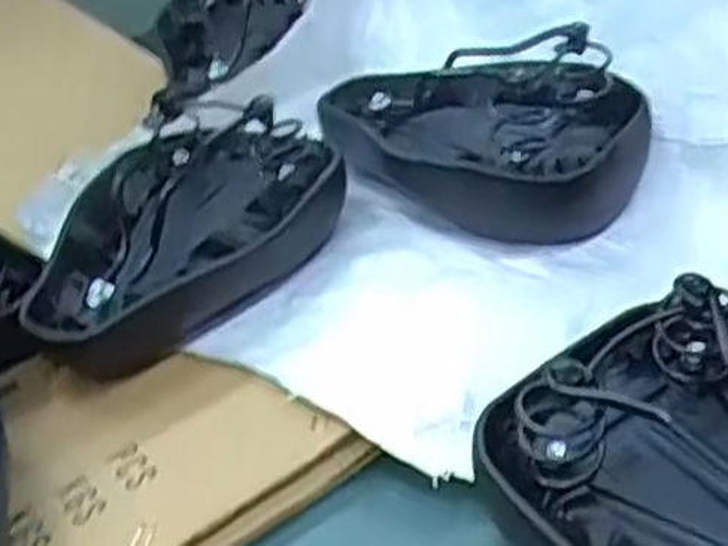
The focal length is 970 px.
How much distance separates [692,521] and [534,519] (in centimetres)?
8.3

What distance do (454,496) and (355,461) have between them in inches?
2.41

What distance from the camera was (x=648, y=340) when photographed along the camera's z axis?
54.1cm

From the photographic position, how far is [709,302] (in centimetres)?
48.4

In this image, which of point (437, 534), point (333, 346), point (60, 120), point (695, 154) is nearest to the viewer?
point (437, 534)

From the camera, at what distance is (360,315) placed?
2.232 feet

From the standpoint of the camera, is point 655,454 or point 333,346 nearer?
point 655,454

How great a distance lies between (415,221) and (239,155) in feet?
0.498

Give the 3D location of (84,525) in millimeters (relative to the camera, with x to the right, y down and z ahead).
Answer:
(-160, 145, 562)

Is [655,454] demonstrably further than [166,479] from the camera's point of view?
No

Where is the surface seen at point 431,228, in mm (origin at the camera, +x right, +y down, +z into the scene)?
(51, -33, 724)

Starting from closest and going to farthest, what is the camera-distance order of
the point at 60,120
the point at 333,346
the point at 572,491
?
the point at 572,491 → the point at 333,346 → the point at 60,120

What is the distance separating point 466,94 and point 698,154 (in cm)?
18.4

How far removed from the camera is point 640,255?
0.733m

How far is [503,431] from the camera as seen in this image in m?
0.510

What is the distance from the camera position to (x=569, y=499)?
0.480 metres

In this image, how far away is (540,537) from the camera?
0.453m

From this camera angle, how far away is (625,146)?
2.195 ft

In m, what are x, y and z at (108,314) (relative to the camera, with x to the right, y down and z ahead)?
(-0.166, 0.027, 0.636)

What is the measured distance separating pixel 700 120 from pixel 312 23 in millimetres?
346

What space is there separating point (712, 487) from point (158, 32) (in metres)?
0.710

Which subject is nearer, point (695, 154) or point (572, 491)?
point (572, 491)

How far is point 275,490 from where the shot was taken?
0.571 m
